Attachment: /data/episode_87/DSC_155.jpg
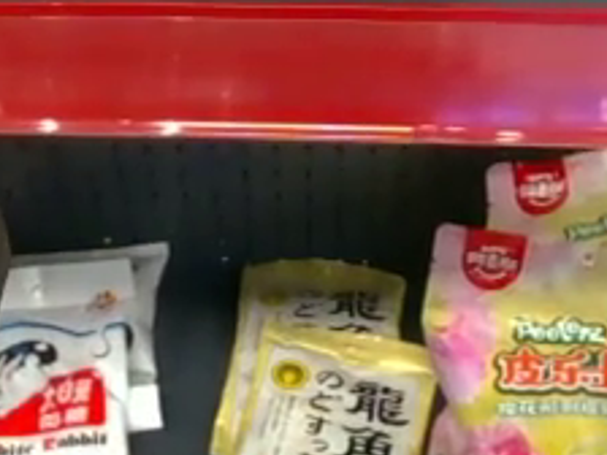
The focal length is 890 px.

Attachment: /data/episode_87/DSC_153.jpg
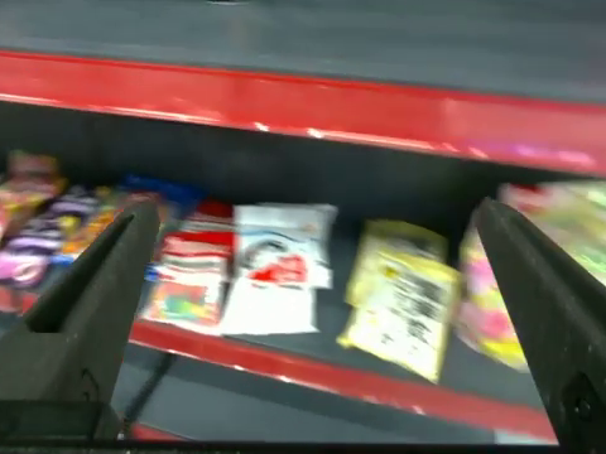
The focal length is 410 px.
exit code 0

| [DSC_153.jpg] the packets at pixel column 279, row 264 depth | 65.8 cm. |
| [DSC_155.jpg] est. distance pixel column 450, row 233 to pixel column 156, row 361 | 28.0 cm. |
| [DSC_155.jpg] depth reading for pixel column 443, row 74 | 26.5 cm. |
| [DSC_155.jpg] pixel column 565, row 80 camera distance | 26.5 cm. |
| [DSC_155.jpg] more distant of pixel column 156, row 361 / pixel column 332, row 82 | Pixel column 156, row 361. |
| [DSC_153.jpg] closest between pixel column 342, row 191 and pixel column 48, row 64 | Pixel column 48, row 64. |
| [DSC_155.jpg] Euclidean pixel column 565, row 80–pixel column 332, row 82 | 6.8 cm. |
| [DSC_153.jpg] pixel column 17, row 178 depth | 88.5 cm. |
